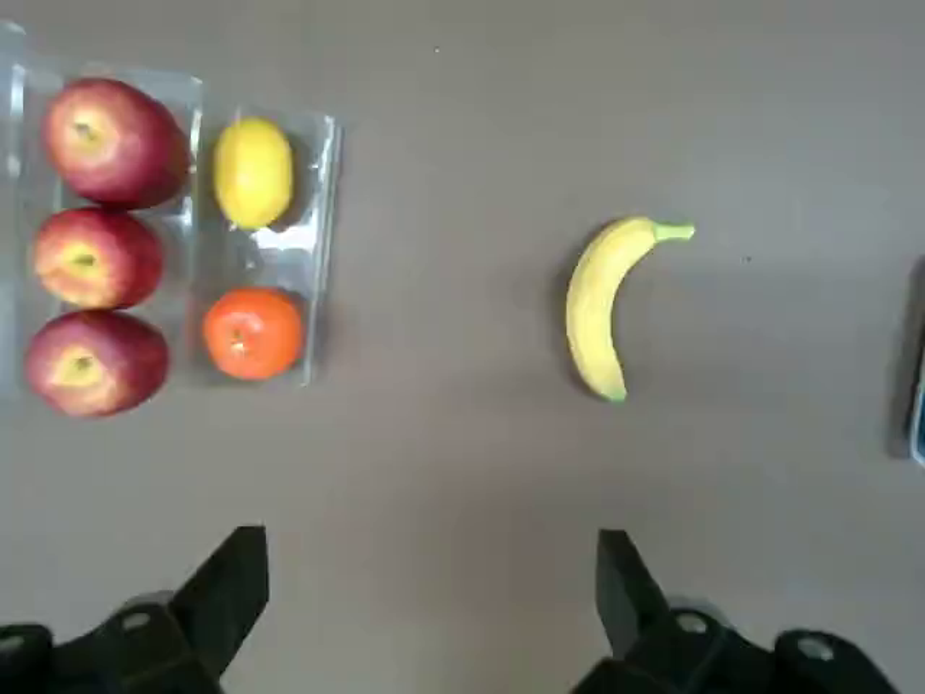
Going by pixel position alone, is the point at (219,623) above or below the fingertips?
Below
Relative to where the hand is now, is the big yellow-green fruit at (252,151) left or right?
Left
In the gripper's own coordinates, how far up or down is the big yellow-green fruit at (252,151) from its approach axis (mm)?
170 millimeters up
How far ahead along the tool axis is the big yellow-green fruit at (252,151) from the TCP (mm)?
287 millimeters
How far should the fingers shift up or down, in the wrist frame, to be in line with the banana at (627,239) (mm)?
108 millimeters up
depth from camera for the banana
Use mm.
479 millimeters
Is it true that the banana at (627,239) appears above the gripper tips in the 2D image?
Yes
